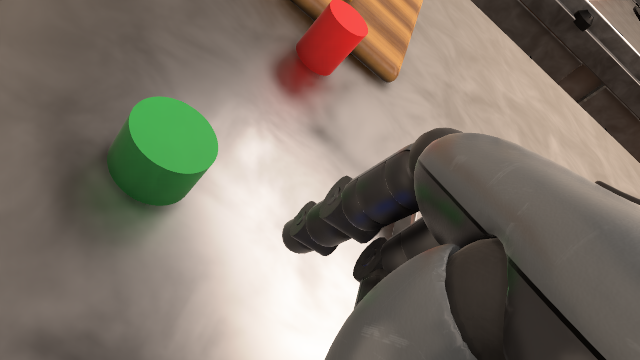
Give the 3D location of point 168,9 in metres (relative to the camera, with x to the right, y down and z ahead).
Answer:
(-0.099, -0.111, 0.336)

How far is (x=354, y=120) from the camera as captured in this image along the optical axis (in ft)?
1.309

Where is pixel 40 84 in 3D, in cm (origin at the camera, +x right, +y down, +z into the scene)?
(-13.5, -4.6, 24.9)

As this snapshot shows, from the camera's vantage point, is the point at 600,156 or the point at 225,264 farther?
the point at 600,156

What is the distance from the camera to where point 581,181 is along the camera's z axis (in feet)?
0.299

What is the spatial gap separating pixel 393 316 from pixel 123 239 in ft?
0.578

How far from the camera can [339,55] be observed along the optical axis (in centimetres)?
39.1

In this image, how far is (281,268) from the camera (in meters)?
0.278

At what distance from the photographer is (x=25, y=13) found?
0.266 m

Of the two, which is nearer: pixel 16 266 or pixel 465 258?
pixel 465 258

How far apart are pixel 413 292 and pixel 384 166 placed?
68 millimetres

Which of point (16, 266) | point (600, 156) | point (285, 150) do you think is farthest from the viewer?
point (600, 156)

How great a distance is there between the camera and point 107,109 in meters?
0.265

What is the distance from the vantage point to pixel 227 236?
268 mm

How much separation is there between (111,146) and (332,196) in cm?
12.8

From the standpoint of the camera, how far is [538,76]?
762 mm

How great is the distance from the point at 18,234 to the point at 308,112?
8.24 inches

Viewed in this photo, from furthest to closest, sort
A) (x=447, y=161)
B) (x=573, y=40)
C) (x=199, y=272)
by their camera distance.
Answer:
(x=573, y=40), (x=199, y=272), (x=447, y=161)

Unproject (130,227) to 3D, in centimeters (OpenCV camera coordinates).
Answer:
(-8.7, 2.2, 23.7)

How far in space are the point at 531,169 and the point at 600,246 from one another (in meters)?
0.028

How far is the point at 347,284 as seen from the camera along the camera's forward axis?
0.987 feet

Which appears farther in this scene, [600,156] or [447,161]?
[600,156]

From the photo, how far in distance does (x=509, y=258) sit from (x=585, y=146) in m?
0.725
